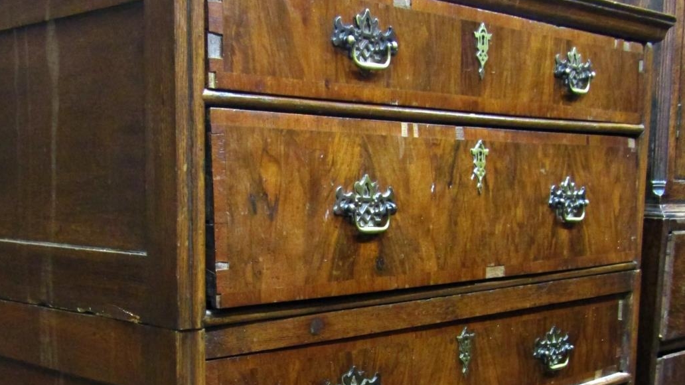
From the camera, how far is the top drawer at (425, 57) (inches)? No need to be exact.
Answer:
83 in
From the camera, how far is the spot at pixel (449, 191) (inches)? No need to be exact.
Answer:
86 in
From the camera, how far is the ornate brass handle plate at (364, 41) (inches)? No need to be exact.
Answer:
79 in
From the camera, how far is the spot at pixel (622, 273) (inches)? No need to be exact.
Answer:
102 in
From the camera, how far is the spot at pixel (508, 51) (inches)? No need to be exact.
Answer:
89 in
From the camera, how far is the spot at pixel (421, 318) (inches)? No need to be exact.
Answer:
86 in
